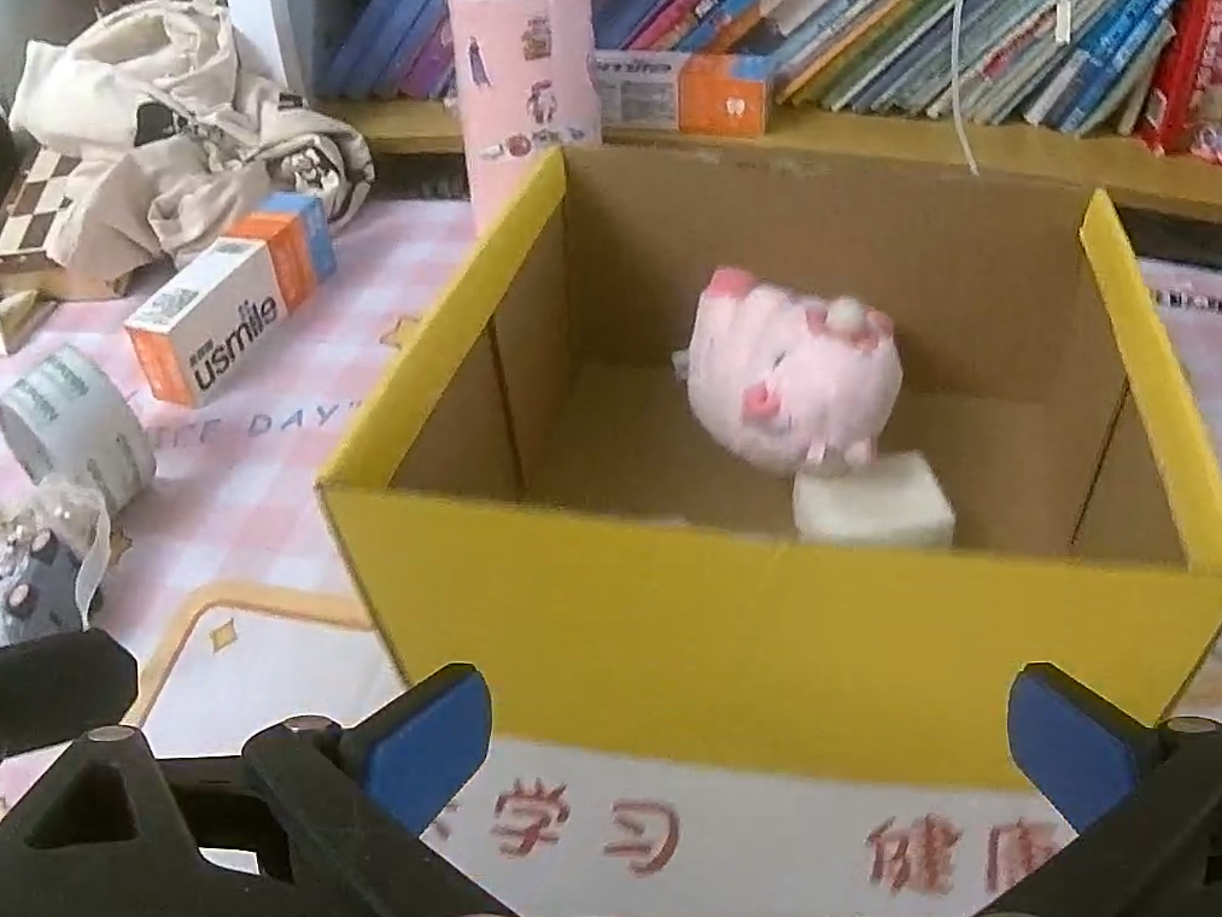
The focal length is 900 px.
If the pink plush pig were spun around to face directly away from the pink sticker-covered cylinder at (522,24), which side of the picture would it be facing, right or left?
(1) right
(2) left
(1)
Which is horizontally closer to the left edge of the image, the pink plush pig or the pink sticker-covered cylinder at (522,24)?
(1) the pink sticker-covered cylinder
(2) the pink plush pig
(1)
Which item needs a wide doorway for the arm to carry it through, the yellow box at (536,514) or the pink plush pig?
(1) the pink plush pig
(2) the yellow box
(2)
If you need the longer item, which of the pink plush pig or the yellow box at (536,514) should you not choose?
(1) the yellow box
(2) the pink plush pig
(2)
